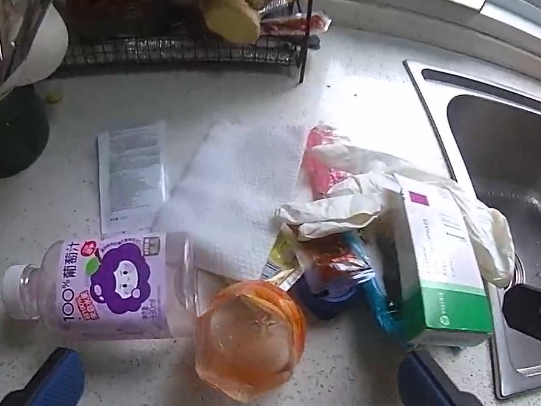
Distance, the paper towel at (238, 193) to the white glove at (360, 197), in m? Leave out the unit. 0.09
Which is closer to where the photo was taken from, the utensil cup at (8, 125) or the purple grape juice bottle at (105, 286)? purple grape juice bottle
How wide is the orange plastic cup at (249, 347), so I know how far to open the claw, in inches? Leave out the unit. 2
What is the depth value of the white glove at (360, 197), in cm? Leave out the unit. 26
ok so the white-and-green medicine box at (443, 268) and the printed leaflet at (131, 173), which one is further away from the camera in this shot printed leaflet
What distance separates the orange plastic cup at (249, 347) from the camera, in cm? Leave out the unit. 19
